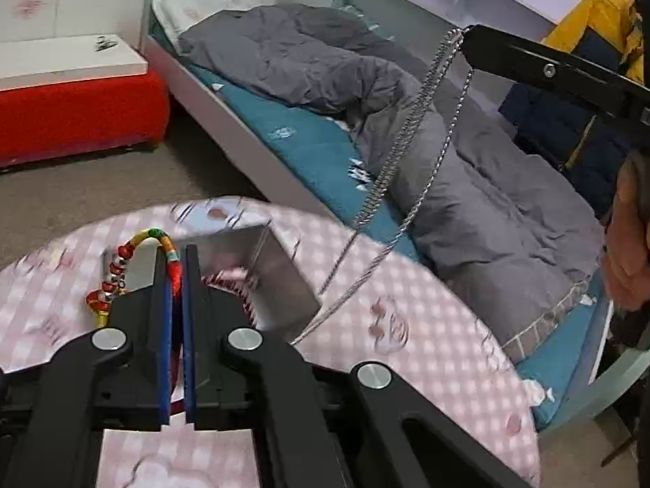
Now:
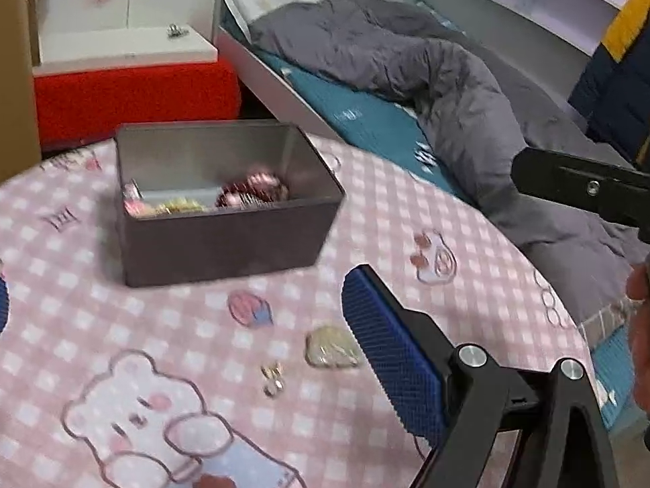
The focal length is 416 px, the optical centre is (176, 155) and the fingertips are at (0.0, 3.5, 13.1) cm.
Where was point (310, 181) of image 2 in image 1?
[277, 268]
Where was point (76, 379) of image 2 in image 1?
out of view
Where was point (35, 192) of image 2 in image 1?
[18, 301]
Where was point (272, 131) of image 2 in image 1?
[245, 234]
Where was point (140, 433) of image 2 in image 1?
out of view
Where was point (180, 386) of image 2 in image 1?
[193, 482]
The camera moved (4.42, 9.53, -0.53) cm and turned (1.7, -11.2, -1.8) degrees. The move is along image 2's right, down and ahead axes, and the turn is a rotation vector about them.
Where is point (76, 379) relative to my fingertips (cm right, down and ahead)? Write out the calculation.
In image 1: out of view, so can't triangulate
Estimated depth ≈ 20.6 cm
Right of the camera ≈ -5.7 cm
Down from the camera ≈ 12.7 cm
From the fingertips = (right, down, depth) - fingertips = (-5.7, 12.7, 20.6) - (0.0, 3.5, 13.1) = (-5.7, 9.2, 7.5) cm
Between the fingers? no
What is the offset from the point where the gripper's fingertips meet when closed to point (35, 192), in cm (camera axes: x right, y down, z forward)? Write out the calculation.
In image 1: (18, 301)
Lens distortion: too large to triangulate
Estimated depth ≈ 32.9 cm
Right of the camera ≈ -11.6 cm
Down from the camera ≈ 3.1 cm
From the fingertips = (right, down, depth) - fingertips = (-11.6, 3.1, 32.9) - (0.0, 3.5, 13.1) = (-11.6, -0.4, 19.8) cm
Between the fingers? no
